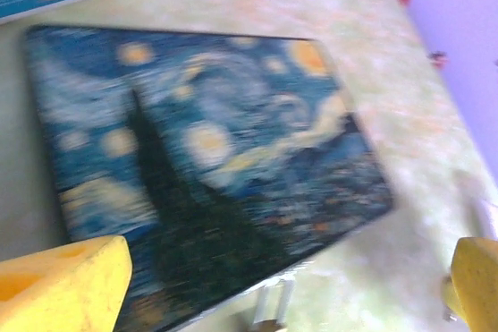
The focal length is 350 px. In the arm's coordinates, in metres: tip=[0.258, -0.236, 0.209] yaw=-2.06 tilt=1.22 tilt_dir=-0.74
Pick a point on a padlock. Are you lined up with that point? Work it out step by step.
Padlock: pixel (263, 324)
Going straight down, the gripper lands at: (160, 292)
Offset right in the picture: about 0.097 m
Offset up in the picture: about -0.002 m
Picture right, in the arm's axes = (cos(yaw), sin(yaw)) = (cos(-2.06), sin(-2.06)) = (-0.470, -0.883)
Picture up, in the arm's axes = (-sin(yaw), cos(yaw)) = (0.883, -0.470)
Move = offset right * picture right + offset up * picture up = 0.097 * (-0.470, -0.883) + (-0.002) * (0.883, -0.470) = (-0.047, -0.085) m
Goal = tip + move = (0.258, -0.236) + (-0.047, -0.085) = (0.211, -0.321) m
Distance to move = sqrt((-0.047)^2 + (-0.085)^2) = 0.097 m
Lined up (within 0.02 m)? 0.097 >= 0.02, so no
